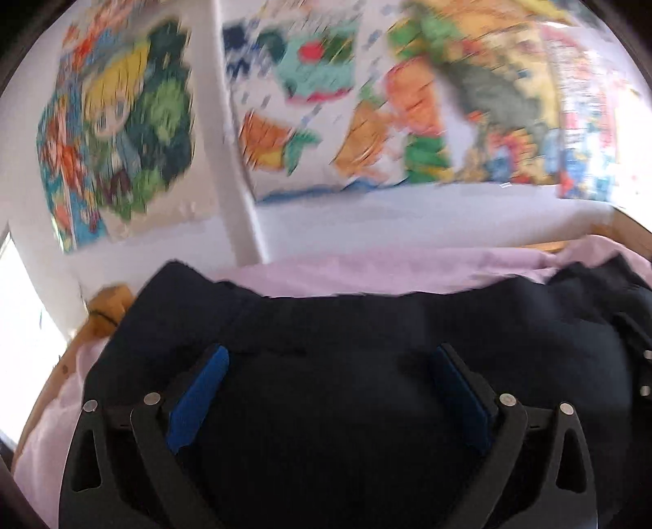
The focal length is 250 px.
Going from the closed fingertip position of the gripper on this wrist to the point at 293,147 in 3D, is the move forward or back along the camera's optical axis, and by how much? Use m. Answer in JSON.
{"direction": "forward", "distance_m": 0.139}

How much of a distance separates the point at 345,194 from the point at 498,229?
0.289 metres

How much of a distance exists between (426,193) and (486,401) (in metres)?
0.322

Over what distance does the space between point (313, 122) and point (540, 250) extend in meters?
0.386

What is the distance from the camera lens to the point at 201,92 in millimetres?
215

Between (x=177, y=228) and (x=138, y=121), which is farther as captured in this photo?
(x=177, y=228)

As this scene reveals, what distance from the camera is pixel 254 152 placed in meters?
0.268

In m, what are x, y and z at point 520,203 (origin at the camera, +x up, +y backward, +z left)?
(0.129, -0.338, -0.352)

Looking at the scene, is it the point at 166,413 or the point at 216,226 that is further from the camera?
the point at 216,226

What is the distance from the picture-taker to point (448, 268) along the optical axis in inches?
11.20

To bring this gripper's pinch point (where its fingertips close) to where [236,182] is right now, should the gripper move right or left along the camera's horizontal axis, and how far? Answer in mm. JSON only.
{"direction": "left", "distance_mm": 116}

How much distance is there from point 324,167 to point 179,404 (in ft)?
0.935

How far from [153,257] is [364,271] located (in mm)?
342

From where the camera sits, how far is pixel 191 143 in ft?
0.832

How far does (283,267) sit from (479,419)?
0.271 meters

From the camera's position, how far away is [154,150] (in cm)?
24.8

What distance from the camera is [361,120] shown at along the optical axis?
257 millimetres

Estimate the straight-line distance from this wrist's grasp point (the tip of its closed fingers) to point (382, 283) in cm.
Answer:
15.9

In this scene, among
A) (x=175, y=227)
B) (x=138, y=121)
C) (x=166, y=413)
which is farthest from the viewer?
(x=175, y=227)

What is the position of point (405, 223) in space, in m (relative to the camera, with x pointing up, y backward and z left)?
(0.076, -0.354, -0.118)

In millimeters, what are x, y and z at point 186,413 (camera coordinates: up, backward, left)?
(-49, -67, 49)

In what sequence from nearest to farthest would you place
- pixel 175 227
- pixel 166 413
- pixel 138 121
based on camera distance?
pixel 166 413, pixel 138 121, pixel 175 227

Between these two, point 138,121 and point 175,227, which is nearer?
point 138,121

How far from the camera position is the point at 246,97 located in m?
0.228

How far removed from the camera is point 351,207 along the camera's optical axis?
0.333 meters

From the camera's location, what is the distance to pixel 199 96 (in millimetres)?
218

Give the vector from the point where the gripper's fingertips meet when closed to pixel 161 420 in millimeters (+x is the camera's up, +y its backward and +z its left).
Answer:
(-11, 75, 51)
